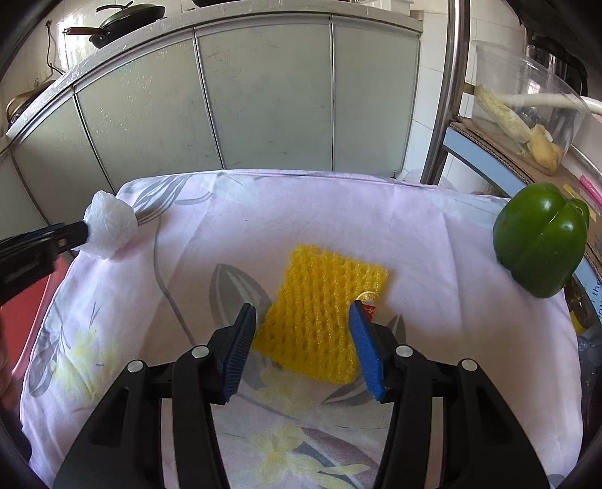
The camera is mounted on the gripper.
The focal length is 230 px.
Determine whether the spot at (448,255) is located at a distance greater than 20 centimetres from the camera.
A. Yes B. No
B

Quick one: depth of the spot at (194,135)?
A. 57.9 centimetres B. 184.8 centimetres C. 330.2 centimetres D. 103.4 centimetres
A

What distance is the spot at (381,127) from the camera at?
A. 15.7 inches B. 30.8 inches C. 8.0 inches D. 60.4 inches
B

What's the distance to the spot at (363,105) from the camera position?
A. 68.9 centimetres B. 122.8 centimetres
A

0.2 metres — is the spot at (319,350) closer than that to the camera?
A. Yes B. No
A

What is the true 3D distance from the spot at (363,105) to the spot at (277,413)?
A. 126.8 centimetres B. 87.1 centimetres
B

